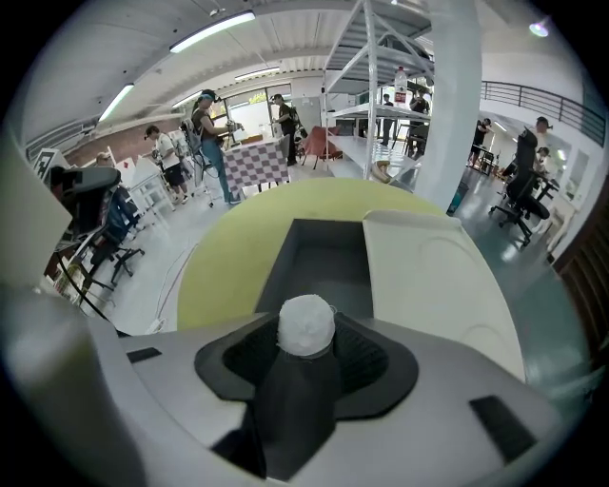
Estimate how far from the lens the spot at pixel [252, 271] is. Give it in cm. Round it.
23 cm.
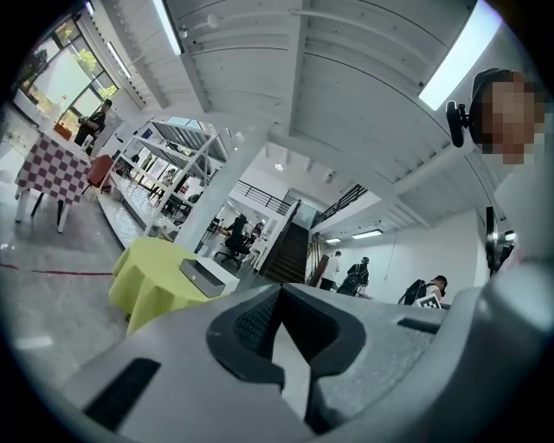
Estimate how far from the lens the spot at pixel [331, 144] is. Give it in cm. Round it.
193 cm.
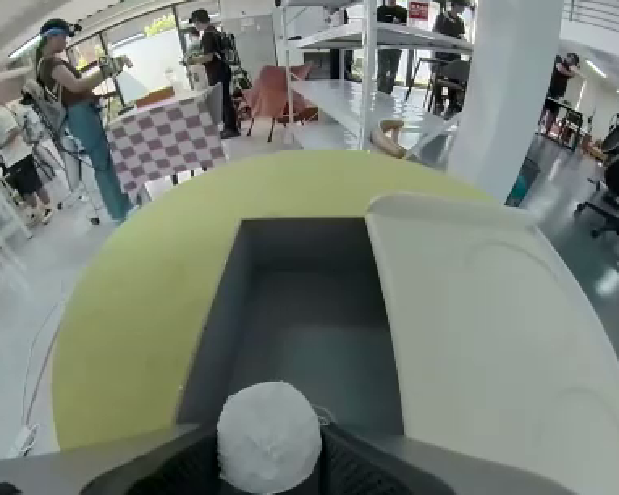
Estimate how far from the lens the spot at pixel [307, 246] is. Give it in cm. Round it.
21 cm.
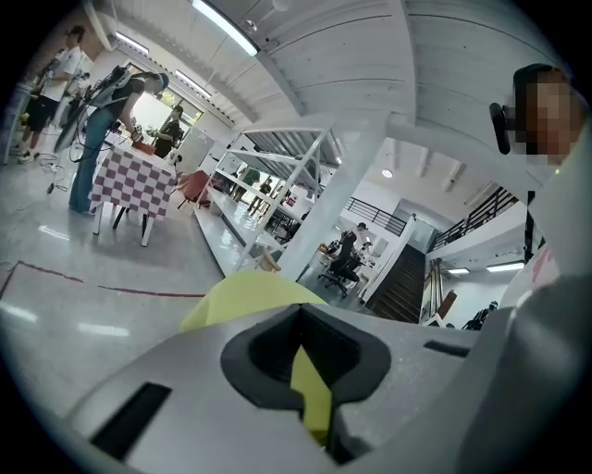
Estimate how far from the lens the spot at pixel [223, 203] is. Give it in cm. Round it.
197 cm.
